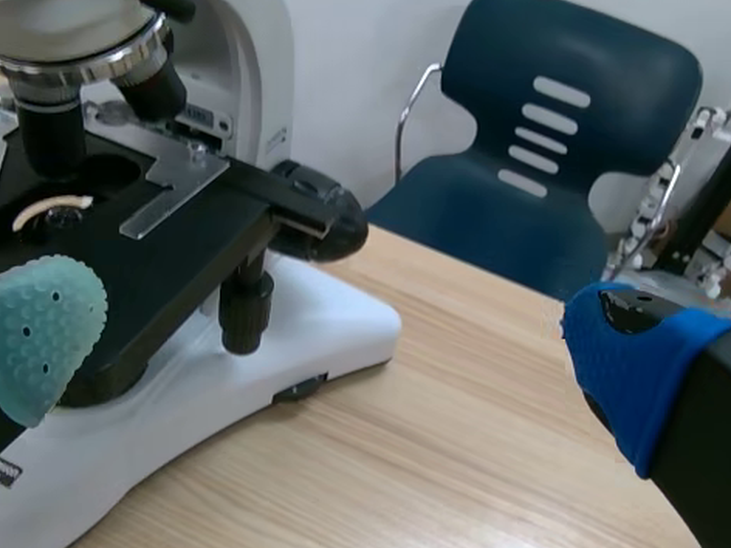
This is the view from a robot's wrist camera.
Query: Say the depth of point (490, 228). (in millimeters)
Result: 1170 mm
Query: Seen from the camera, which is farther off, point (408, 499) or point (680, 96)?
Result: Point (680, 96)
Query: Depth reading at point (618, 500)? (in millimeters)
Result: 403 mm
